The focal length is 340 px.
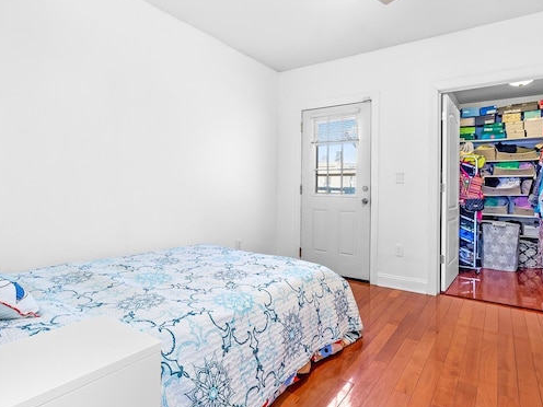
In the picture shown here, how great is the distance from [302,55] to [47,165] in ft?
8.70

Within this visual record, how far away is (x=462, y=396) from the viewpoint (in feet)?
5.39

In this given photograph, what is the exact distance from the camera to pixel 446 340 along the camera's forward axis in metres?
2.23

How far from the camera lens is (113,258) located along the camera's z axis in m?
2.44

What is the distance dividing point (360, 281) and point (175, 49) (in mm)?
2932

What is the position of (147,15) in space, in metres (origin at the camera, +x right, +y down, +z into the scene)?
(-1.00, -1.52, 2.74)

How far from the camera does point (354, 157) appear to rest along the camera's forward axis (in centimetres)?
369

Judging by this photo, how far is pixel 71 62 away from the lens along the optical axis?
91.4 inches

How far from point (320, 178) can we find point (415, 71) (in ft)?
4.96

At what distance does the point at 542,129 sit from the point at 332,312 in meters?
3.83

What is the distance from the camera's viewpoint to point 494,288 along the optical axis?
3377mm

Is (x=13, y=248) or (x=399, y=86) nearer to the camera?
(x=13, y=248)

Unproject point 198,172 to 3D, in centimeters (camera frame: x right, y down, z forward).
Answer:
(-68, -30, 323)

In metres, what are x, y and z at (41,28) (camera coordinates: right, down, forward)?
(-1.45, -1.10, 2.18)

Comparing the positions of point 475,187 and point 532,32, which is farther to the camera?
point 475,187

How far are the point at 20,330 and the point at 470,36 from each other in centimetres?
368

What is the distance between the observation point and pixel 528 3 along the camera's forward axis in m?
2.47

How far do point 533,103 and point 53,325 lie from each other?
5217 mm

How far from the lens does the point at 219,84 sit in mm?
3408

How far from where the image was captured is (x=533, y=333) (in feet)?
7.61

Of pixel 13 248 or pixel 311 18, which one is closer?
pixel 13 248

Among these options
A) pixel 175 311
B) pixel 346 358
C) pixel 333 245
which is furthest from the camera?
pixel 333 245

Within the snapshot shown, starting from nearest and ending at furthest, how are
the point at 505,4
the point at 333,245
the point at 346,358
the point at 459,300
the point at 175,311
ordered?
the point at 175,311 → the point at 346,358 → the point at 505,4 → the point at 459,300 → the point at 333,245
